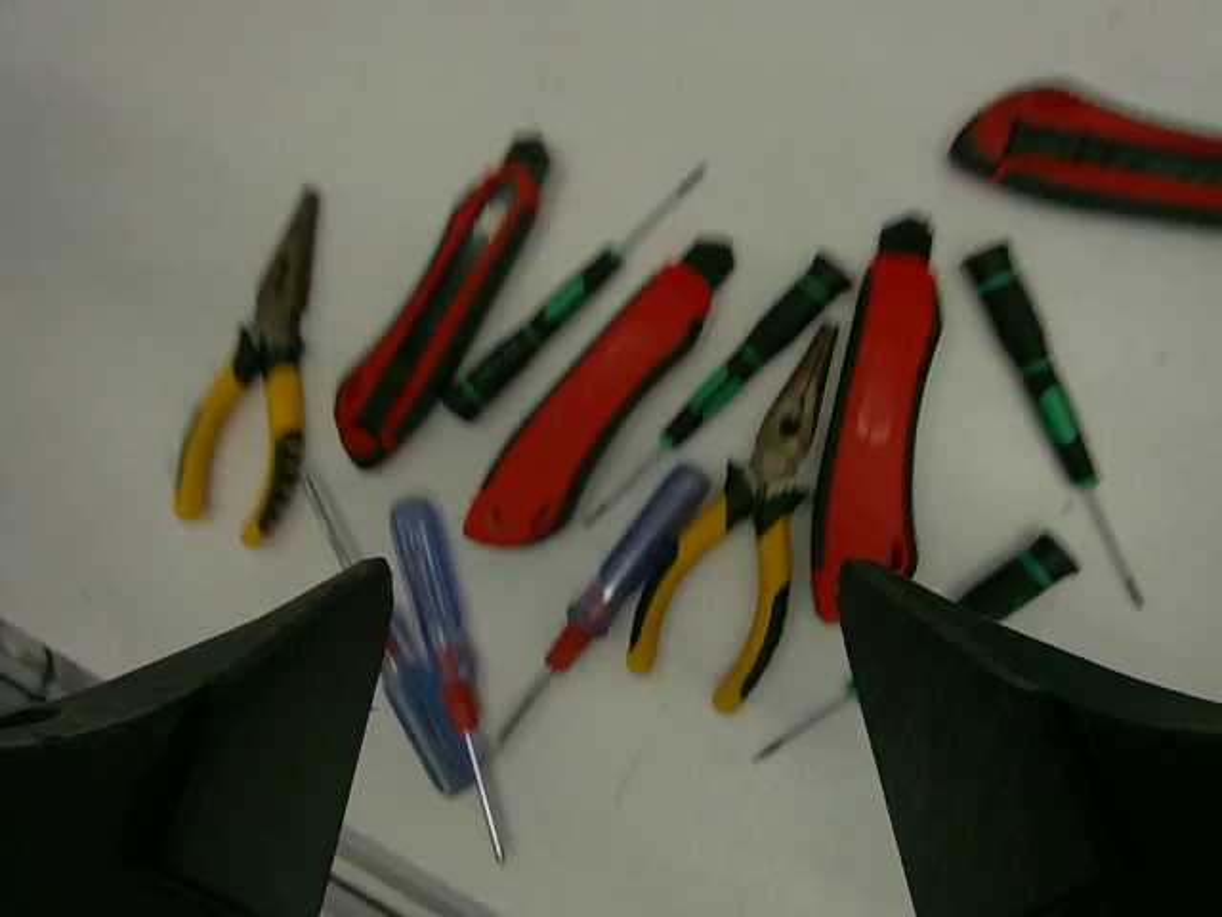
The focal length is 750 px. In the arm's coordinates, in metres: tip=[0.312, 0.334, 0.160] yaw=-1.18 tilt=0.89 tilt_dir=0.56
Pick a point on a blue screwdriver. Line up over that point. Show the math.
Blue screwdriver: at (631, 554)
Going straight down, the gripper lands at: (696, 533)
Error right in the image: about -0.028 m
Error up in the image: about -0.009 m
Image right, in the arm's axes = (cos(yaw), sin(yaw)) = (cos(-1.18), sin(-1.18)) = (0.381, -0.925)
Image up, in the arm's axes = (-sin(yaw), cos(yaw)) = (0.925, 0.381)
Move = error right * image right + error up * image up = -0.028 * (0.381, -0.925) + (-0.009) * (0.925, 0.381) = (-0.019, 0.022) m
Goal = tip + move = (0.312, 0.334) + (-0.019, 0.022) = (0.293, 0.356) m
Length of the move = sqrt((-0.019)^2 + 0.022^2) = 0.029 m
Already lined up (within 0.02 m)? 0.029 >= 0.02, so no
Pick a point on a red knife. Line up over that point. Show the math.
Red knife: at (877, 430)
Going straight down, the gripper lands at: (696, 533)
Error right in the image: about 0.069 m
Error up in the image: about 0.038 m
Image right, in the arm's axes = (cos(yaw), sin(yaw)) = (cos(-1.18), sin(-1.18)) = (0.381, -0.925)
Image up, in the arm's axes = (-sin(yaw), cos(yaw)) = (0.925, 0.381)
Move = error right * image right + error up * image up = 0.069 * (0.381, -0.925) + 0.038 * (0.925, 0.381) = (0.061, -0.049) m
Goal = tip + move = (0.312, 0.334) + (0.061, -0.049) = (0.373, 0.285) m
Length of the move = sqrt(0.061^2 + (-0.049)^2) = 0.078 m
Already lined up (within 0.02 m)? 0.078 >= 0.02, so no
